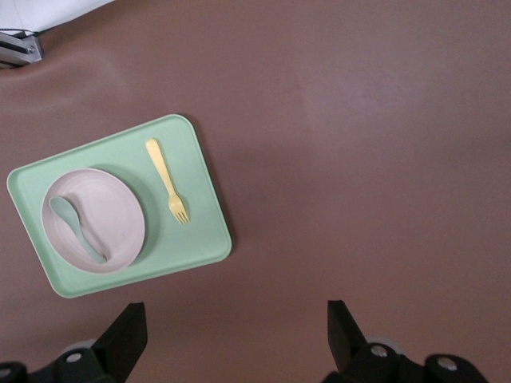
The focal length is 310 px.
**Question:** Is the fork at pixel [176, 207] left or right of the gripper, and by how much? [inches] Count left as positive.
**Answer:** 5.0

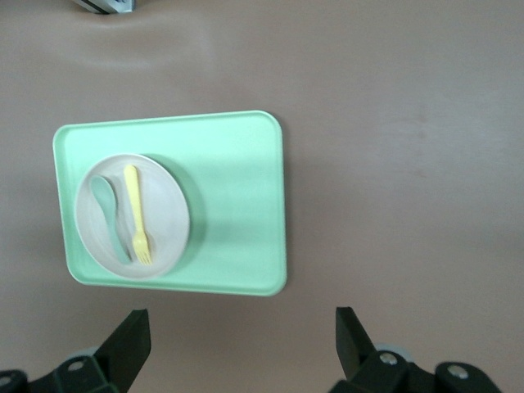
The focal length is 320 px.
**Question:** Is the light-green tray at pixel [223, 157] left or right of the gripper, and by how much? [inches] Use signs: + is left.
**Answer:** 1.8

